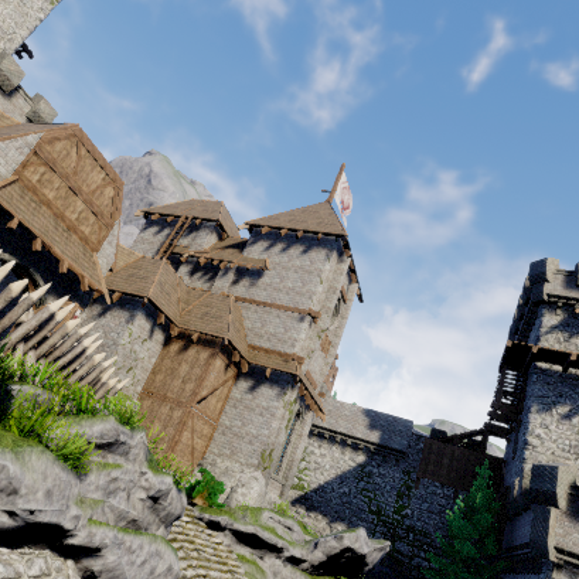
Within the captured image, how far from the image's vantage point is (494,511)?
27.7 metres

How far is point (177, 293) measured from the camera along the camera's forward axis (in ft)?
81.2

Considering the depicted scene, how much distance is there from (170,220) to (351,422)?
858 inches

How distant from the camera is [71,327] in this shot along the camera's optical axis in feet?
35.4

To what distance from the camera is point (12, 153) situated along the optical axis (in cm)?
1440

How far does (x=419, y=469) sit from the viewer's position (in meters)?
34.9

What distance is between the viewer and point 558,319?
30599 mm

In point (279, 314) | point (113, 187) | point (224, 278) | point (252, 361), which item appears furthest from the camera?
point (224, 278)

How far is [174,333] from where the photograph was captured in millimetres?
22794

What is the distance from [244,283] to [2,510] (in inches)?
855

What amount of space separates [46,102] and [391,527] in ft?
127

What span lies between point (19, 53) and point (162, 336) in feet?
105

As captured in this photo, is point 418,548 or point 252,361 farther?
point 418,548

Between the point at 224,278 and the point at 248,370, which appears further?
the point at 224,278

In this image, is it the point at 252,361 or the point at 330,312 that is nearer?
the point at 252,361

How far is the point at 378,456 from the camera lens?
36.2 m

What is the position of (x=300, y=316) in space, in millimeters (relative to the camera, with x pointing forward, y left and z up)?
(25645, -591, -1567)

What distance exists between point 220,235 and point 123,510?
23736 millimetres

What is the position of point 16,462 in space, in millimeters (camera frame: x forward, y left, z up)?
(6659, 4121, -2607)

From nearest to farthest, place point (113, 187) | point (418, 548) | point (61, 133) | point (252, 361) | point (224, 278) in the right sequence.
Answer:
point (61, 133) < point (113, 187) < point (252, 361) < point (224, 278) < point (418, 548)

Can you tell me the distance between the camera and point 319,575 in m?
23.1

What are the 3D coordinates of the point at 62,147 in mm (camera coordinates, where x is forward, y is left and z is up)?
(16158, 8133, 5037)

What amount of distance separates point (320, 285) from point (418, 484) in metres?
18.8
